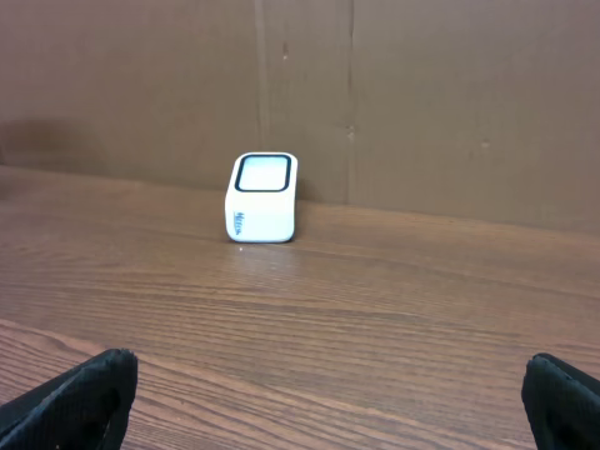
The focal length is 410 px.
Input: Find the depth of pixel (463,323).
Output: 0.381 m
Input: Which has the lower depth value, pixel (221,193) or pixel (219,355)?
Output: pixel (219,355)
Input: Pixel (375,178) from pixel (221,193), distance?
Output: 0.268 m
Input: Estimate the distance that separates pixel (463,323) and pixel (219,355).
Output: 0.229 m
Input: How far off is pixel (484,423) from pixel (203,23)?
Output: 0.629 m
Input: Please report the distance between the lens and pixel (375,178).
Output: 0.621 m
